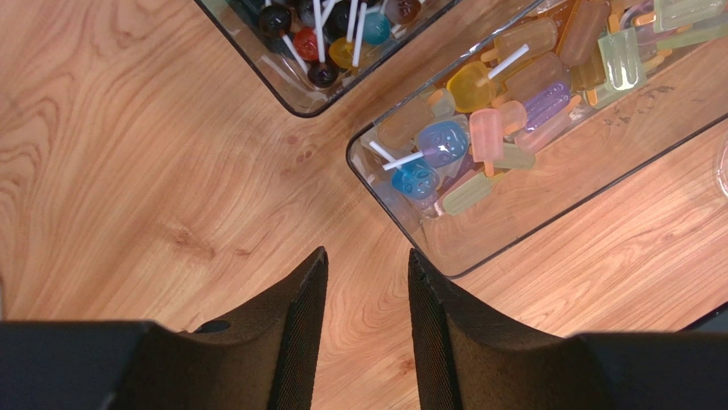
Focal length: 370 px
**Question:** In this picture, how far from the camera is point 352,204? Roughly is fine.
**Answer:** 22cm.

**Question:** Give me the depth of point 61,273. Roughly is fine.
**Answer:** 23cm.

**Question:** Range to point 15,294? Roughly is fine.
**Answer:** 24cm.

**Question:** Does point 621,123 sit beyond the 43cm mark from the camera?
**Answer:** No.

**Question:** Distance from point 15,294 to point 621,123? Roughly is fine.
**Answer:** 38cm.

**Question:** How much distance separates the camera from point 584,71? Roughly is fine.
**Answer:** 18cm.

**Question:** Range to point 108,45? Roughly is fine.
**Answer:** 18cm.

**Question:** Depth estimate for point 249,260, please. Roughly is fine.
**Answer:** 23cm.

